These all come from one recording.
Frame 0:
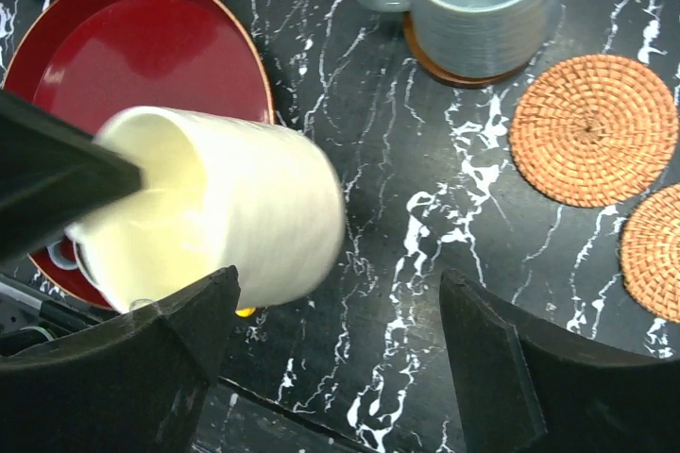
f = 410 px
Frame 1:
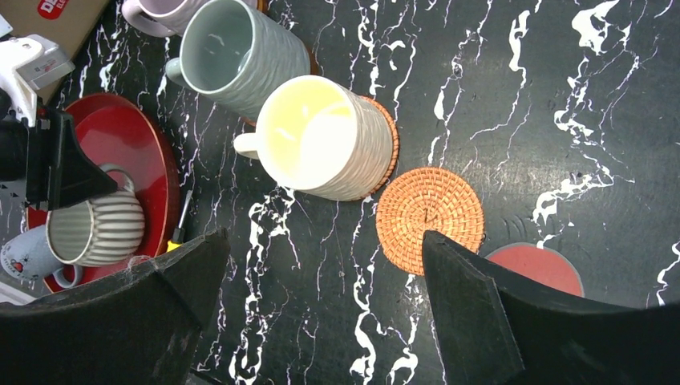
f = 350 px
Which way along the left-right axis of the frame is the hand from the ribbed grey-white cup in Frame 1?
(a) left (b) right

b

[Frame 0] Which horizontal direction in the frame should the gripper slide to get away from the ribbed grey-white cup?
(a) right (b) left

b

